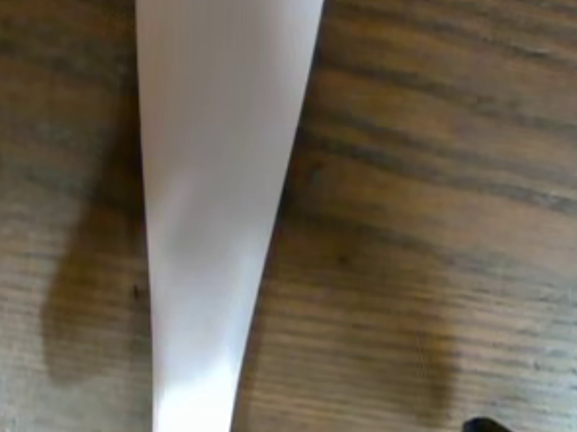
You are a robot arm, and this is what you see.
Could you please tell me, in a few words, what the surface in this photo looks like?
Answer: Brown wood with visible grain
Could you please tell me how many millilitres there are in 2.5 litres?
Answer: There are 2,500 millilitres in 2.5 litres.
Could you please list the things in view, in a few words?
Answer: Smooth white tapered object, small dark object, wooden surface
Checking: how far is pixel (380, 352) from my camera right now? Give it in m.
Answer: 0.099
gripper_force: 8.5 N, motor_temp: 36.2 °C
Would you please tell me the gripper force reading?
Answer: The gripper force reading is 8.5 N.
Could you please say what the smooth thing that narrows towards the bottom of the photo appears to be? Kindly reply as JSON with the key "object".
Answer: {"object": "white tapered strip, possibly a utensil"}
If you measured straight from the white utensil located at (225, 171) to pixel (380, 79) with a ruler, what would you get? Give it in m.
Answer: 0.023
